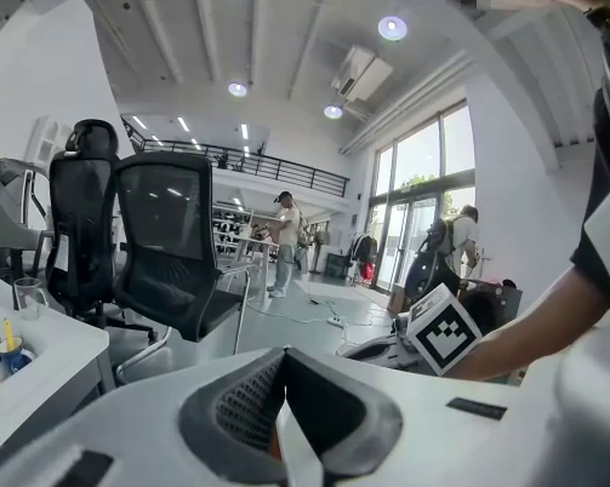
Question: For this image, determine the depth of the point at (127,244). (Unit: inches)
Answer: ~22.4 inches

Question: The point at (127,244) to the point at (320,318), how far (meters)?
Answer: ~1.964 meters

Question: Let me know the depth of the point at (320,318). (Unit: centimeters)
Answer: ~205.1 centimeters

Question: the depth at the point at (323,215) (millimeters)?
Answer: ~6613 millimeters

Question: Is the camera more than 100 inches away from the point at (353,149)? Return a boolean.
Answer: true

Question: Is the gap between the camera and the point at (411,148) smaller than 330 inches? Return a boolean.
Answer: true

